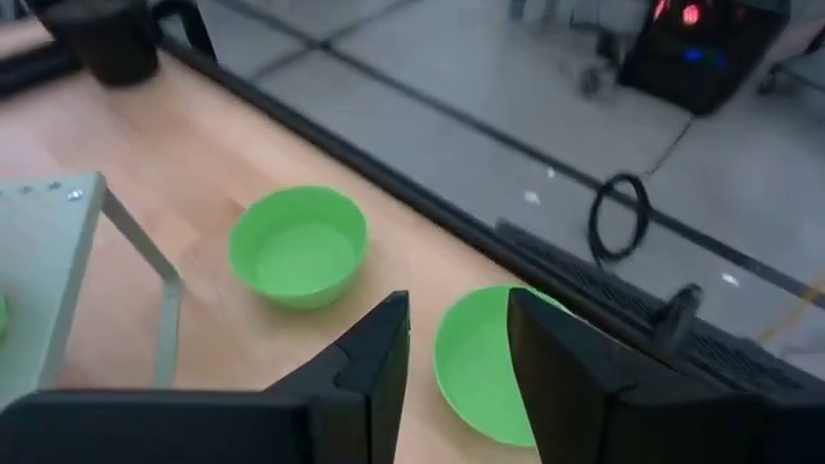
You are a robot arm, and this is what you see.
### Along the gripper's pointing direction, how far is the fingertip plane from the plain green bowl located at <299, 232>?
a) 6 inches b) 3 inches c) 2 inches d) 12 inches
d) 12 inches

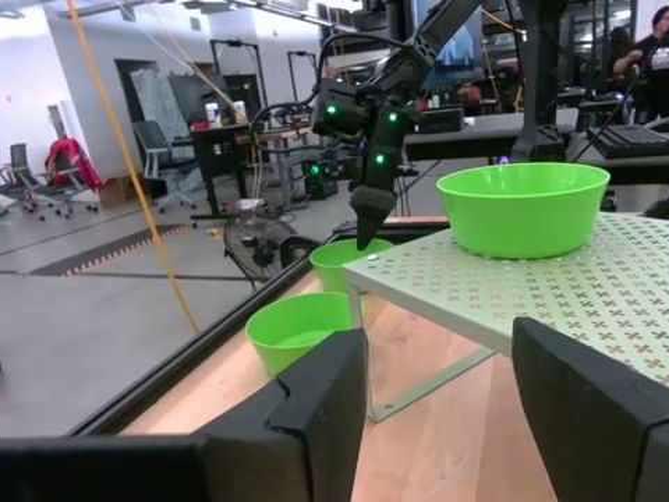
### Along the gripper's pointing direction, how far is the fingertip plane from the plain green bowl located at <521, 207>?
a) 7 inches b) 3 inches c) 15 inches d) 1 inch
a) 7 inches

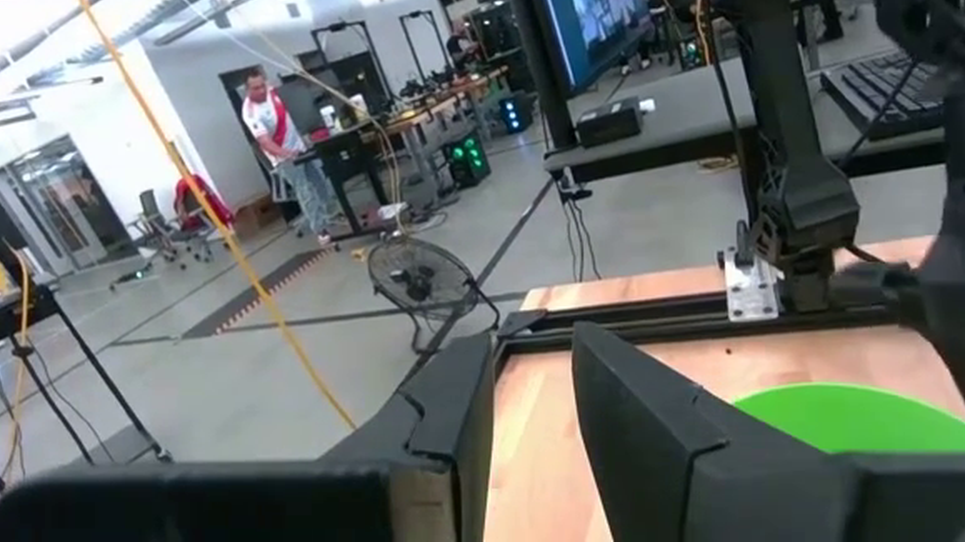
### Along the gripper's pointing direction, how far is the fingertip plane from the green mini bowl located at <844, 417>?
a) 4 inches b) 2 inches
a) 4 inches

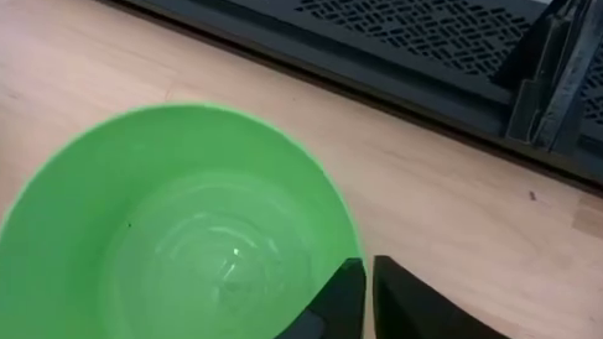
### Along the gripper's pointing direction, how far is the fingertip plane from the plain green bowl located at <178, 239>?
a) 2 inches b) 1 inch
a) 2 inches

